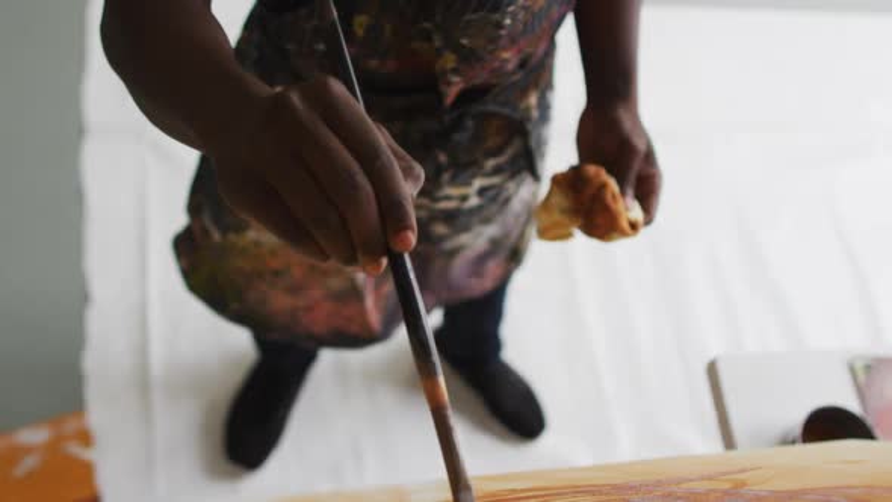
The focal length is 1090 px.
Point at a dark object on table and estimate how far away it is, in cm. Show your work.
Pixel: (832, 427)
Endpoints: (788, 437), (868, 425)
Apparent size = sqrt((868 - 788)**2 + (437 - 425)**2) = 81 px
Real size ~ 8.0 cm
Depth = focal length * real size / apparent size = 1090 * 8.0 / 81 = 107.7 cm
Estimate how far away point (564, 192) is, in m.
1.016
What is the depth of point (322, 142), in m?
0.730
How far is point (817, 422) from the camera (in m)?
1.077
